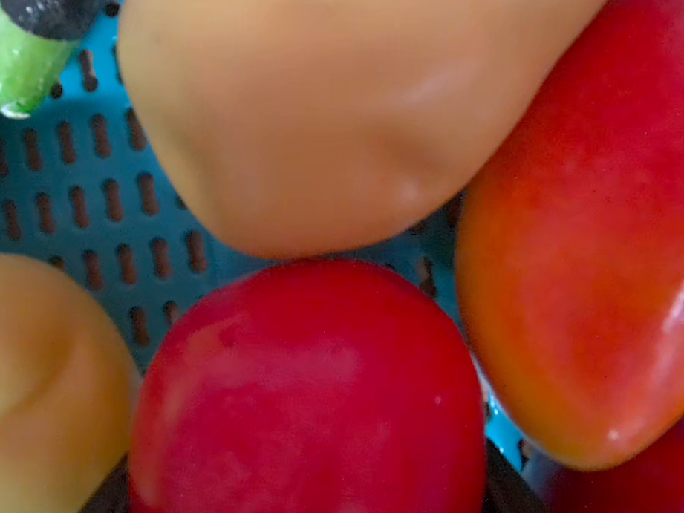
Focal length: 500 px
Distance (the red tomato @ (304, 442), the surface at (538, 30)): 2.4 in
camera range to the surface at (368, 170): 2.9 in
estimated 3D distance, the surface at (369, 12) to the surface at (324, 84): 0.4 in
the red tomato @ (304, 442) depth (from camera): 2.7 in
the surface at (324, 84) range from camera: 2.6 in
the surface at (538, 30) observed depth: 2.7 in
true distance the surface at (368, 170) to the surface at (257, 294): 1.0 in
